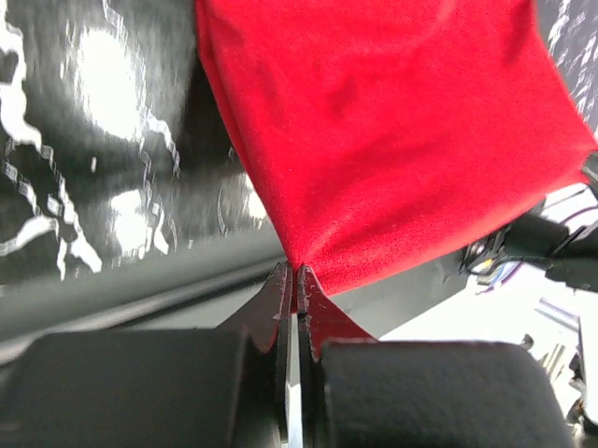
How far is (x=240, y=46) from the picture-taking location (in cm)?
17.1

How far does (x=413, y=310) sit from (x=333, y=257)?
28.6 cm

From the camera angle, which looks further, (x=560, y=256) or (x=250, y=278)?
(x=560, y=256)

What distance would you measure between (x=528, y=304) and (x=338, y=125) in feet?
2.300

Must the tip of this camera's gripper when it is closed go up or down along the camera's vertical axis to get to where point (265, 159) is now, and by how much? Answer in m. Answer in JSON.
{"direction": "up", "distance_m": 0.049}

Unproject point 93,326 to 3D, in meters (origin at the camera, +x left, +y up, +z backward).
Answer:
(0.110, -0.053, -0.192)

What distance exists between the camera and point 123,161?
170 mm

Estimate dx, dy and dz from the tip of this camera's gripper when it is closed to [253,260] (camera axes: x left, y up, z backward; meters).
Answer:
(0.029, -0.003, -0.093)

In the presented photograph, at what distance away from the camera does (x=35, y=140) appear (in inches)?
5.76

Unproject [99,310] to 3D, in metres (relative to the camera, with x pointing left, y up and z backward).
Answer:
(0.107, -0.044, -0.192)

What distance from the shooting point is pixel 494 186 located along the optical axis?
22.6cm

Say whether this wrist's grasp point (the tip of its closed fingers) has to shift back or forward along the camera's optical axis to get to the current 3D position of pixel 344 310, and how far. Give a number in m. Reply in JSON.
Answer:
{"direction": "back", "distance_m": 0.054}

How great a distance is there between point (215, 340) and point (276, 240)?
0.209m

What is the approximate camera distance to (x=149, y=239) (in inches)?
7.56

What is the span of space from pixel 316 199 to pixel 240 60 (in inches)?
2.97

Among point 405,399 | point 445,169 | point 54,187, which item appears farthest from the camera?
point 445,169

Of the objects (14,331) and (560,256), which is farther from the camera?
(560,256)

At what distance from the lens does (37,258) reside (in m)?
0.163

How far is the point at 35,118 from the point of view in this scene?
0.144 meters

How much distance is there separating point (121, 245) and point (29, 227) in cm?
3.9

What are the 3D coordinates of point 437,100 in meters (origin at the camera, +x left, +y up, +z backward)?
(-0.090, 0.084, -0.238)

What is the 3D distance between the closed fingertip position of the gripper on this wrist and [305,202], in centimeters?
3.1

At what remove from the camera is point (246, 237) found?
231 mm

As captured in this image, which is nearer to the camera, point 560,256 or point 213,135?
point 213,135

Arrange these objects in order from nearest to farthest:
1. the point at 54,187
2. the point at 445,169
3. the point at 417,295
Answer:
the point at 54,187 < the point at 445,169 < the point at 417,295

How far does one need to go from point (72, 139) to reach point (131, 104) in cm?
2.9

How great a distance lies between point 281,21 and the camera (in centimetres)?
18.5
